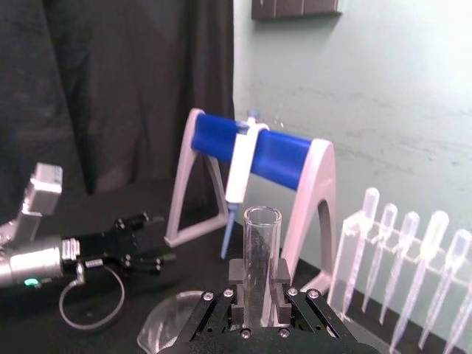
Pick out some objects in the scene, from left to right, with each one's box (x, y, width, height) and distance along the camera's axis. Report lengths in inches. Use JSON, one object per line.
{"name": "black curtain", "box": [0, 0, 234, 221], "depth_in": 29.2}
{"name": "clear glass beaker", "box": [137, 291, 65, 63], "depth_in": 12.5}
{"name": "blue and white pipette stand", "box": [164, 108, 172, 185], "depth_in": 18.9}
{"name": "white and blue micropipette", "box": [221, 111, 48, 148], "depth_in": 16.3}
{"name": "clear glass beaker", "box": [243, 206, 39, 122], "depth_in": 4.8}
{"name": "clear acrylic rack", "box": [328, 188, 144, 165], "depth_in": 27.8}
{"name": "white and blue micropipette", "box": [341, 187, 39, 132], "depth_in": 13.1}
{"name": "white and blue micropipette", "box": [361, 203, 37, 109], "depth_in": 12.7}
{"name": "white and blue micropipette", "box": [379, 212, 41, 112], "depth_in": 12.3}
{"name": "white and blue micropipette", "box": [389, 211, 60, 142], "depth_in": 11.3}
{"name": "white and blue micropipette", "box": [419, 229, 52, 120], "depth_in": 11.0}

